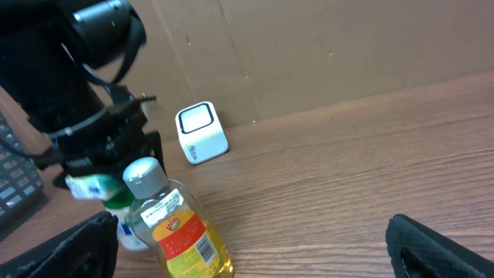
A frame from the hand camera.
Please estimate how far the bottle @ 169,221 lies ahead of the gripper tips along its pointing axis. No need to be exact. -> 10 cm
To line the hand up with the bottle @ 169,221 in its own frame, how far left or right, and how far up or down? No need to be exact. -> 8 cm to the left, then 9 cm down
